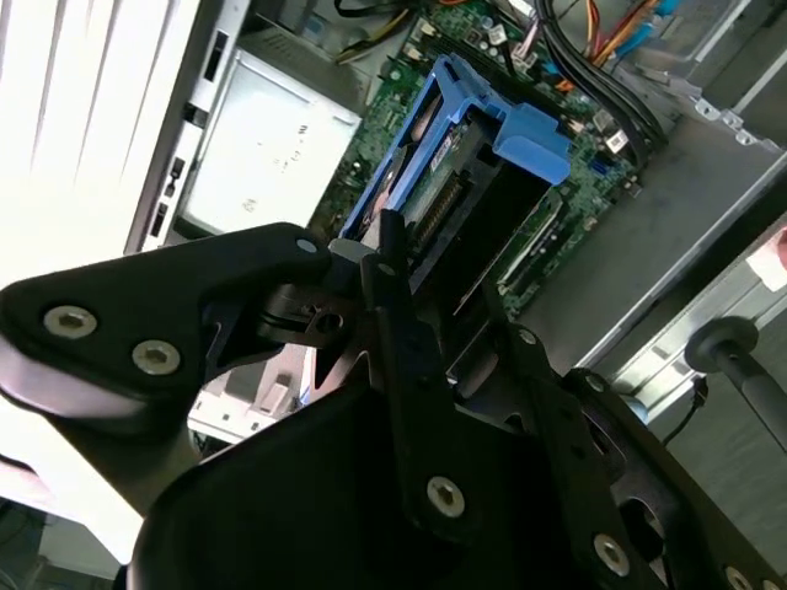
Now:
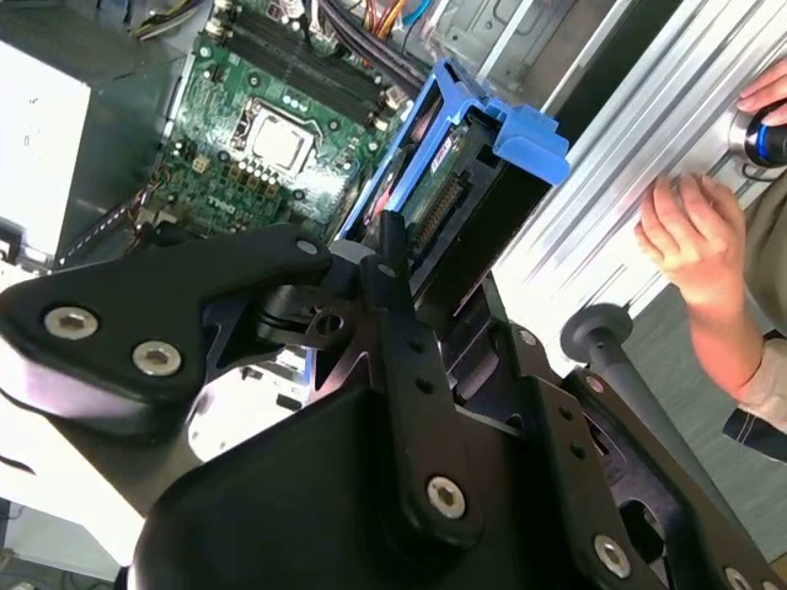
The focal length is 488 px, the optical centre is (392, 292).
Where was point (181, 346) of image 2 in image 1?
on the gripper
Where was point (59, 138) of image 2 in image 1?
[317, 164]
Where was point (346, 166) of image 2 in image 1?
hidden
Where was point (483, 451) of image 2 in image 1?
on the gripper
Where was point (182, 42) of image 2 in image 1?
[371, 66]
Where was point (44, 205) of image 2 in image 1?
hidden
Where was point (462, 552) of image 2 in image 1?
on the gripper
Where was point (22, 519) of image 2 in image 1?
[55, 527]
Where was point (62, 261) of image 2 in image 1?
hidden
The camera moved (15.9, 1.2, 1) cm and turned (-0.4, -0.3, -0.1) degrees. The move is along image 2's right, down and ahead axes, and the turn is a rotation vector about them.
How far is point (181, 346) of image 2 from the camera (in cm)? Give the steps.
Same point in image 1: it moves with the camera, so can't triangulate
Depth by eye ≈ 7.2 cm
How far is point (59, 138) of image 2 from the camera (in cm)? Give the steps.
Same point in image 1: (317, 164)
Lens distortion: small
With the camera's turn undone = (317, 164) rotated by (0.4, 0.3, 0.1) degrees = (320, 160)
Shift in x = 320 − 59 = 261 px
Pixels from centre = 320 − 392 = -72 px
Depth = (focal length × move right − pixels from centre × move ahead) ÷ shift = (488 × 15.9 − (-72) × 1) ÷ 261 = (7759.2 − (-72)) ÷ 261 = 7831.2 ÷ 261 = 30.0 cm
